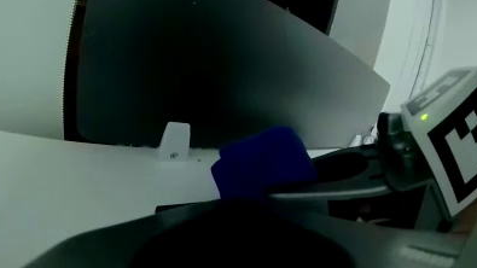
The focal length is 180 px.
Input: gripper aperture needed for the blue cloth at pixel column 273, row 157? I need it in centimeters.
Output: 4.6
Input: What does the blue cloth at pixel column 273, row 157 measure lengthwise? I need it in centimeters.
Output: 8.7
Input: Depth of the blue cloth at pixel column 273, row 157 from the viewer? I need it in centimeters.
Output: 15.1
